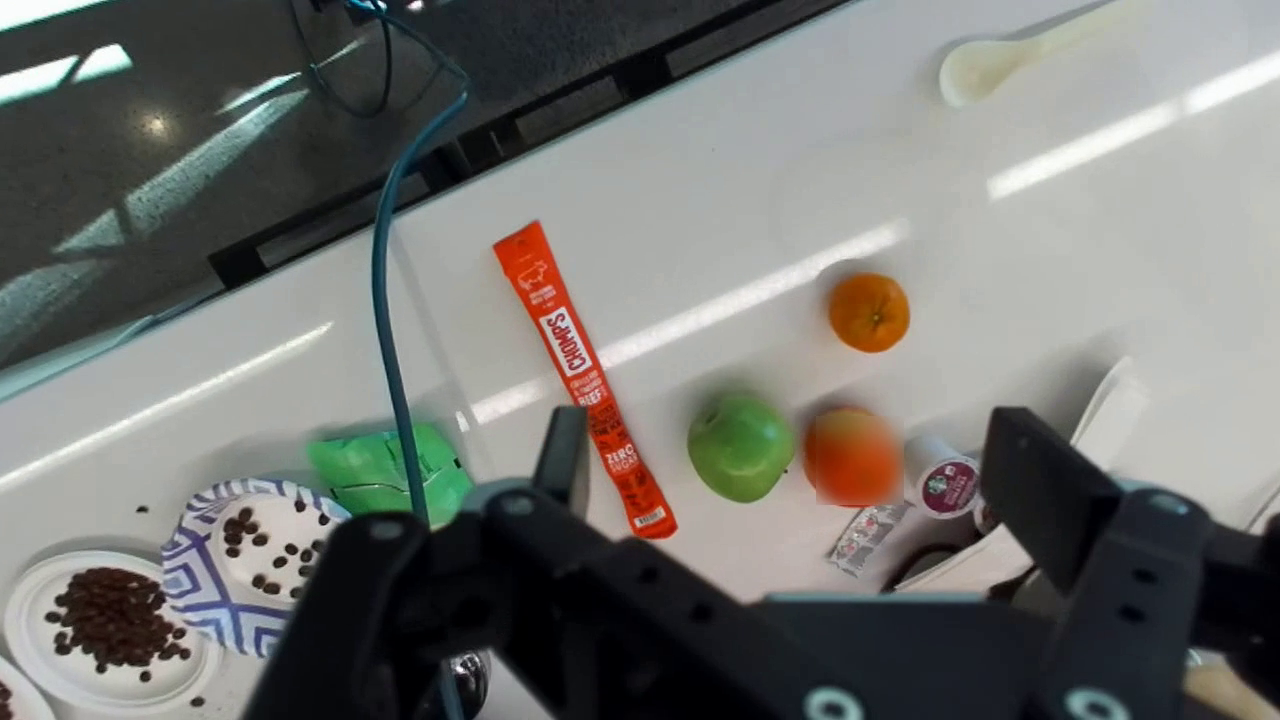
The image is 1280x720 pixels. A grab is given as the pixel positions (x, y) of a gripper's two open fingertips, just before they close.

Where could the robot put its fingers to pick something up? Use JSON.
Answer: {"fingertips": [[678, 464], [799, 416]]}

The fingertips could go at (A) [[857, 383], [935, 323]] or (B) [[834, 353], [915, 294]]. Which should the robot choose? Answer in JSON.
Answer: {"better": "B", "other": "misses"}

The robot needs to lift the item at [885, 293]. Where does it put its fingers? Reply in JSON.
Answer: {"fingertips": [[827, 345], [900, 266]]}

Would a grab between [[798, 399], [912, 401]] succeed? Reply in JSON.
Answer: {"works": false, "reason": "slips"}

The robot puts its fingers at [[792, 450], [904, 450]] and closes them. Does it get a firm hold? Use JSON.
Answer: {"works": true}

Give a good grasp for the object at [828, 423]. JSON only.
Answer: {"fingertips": [[795, 485], [899, 419]]}

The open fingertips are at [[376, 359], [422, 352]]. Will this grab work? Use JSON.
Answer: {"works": true}

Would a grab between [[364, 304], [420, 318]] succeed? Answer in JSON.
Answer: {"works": true}

